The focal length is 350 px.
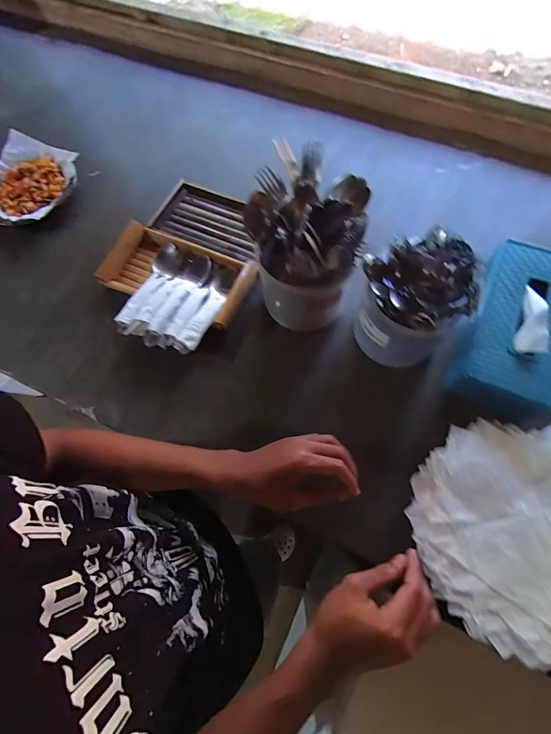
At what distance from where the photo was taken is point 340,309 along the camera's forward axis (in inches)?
22.07

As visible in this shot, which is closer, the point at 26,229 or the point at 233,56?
the point at 26,229

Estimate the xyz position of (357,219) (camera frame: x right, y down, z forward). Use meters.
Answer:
(0.106, -0.192, 0.453)

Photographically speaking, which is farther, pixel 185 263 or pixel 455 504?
pixel 185 263

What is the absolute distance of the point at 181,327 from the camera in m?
0.551

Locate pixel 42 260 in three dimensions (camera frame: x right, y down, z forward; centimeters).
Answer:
(-43.3, -19.9, 64.9)

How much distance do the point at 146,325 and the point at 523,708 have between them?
0.923 metres

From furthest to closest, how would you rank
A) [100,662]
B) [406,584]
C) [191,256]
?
[191,256], [406,584], [100,662]

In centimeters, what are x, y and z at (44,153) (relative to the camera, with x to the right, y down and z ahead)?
(-45.3, -41.9, 68.7)

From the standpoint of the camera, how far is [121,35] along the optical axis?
871 mm

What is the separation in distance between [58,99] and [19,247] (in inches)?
16.66

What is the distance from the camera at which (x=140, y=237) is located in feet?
2.058

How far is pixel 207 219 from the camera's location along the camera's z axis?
668mm

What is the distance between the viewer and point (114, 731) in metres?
0.203

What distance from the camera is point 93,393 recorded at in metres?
0.558

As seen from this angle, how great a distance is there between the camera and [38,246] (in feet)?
2.144

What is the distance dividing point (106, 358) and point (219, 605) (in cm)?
40.8

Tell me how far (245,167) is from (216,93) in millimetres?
149

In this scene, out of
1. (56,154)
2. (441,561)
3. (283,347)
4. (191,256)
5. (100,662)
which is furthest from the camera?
(56,154)

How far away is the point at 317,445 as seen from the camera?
16.07 inches

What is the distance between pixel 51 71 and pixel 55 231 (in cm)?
42.6

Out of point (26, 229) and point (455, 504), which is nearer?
point (455, 504)

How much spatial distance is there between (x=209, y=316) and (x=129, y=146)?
605 mm
